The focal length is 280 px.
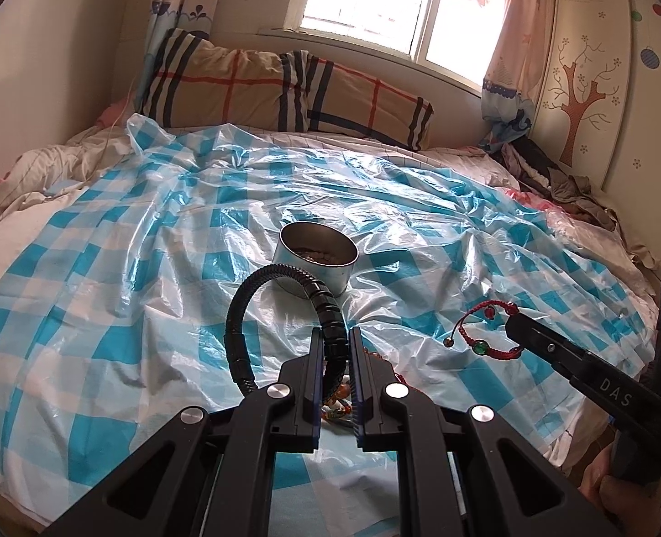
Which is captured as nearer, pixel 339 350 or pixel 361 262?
pixel 339 350

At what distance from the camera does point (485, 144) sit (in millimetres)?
1287

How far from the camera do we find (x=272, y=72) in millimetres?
825

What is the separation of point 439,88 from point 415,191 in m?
0.85

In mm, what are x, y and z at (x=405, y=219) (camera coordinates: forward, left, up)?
(508, -139, 91)

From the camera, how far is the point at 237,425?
6.2cm

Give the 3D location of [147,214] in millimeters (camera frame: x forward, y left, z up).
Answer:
(354, 276, 81)

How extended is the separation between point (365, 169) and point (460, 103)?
0.89m

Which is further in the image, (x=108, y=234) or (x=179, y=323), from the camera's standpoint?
(x=108, y=234)

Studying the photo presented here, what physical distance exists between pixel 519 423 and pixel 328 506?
0.600 feet

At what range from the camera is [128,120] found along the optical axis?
539 mm

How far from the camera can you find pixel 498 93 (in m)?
1.04

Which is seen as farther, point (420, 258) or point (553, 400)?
point (420, 258)

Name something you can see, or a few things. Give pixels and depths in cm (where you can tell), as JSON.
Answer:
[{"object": "plaid pillow", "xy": [279, 91], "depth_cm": 85.6}, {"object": "black segmented bracelet", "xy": [236, 328]}, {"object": "red cord bracelet", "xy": [480, 345]}, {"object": "round metal tin", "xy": [284, 260]}, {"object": "blue-and-white checked plastic sheet", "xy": [150, 241], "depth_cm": 32.1}]

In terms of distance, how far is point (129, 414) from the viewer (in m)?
0.14

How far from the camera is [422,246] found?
0.40m

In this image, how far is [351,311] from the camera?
31.0 cm

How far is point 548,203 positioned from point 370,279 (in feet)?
3.79
